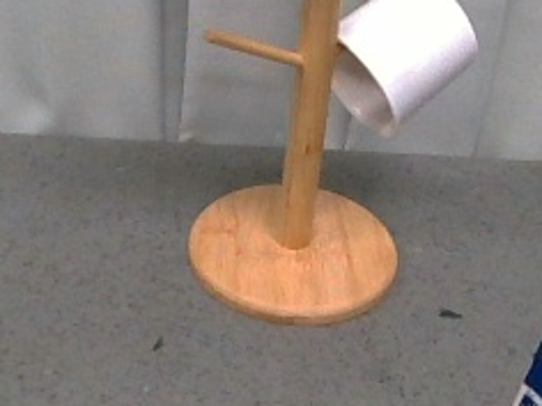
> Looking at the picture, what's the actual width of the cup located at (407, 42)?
0.088 metres wide.
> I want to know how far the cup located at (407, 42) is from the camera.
The camera is 0.495 metres from the cup located at (407, 42).
